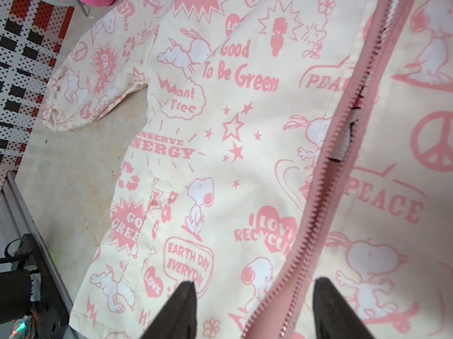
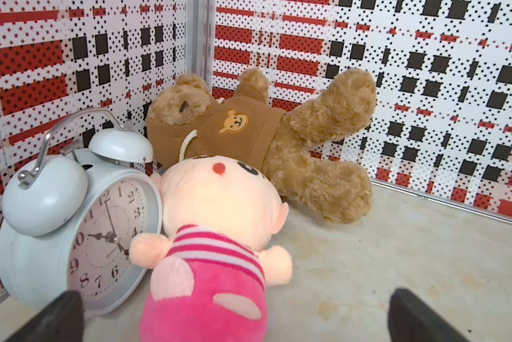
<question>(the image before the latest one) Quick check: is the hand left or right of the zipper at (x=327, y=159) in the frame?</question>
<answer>left</answer>
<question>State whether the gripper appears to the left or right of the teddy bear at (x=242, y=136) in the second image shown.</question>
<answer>left</answer>
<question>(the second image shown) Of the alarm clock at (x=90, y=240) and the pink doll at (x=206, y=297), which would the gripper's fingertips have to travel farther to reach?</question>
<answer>the alarm clock</answer>
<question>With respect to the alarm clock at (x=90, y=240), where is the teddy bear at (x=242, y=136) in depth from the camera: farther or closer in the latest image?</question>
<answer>farther</answer>
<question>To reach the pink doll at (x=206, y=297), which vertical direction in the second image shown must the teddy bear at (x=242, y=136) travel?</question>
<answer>down</answer>
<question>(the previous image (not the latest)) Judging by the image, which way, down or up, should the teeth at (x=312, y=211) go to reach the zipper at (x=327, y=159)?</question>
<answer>up</answer>
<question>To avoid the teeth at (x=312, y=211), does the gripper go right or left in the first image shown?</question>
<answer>left</answer>
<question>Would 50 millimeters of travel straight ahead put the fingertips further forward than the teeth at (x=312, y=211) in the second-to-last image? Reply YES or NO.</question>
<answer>NO</answer>
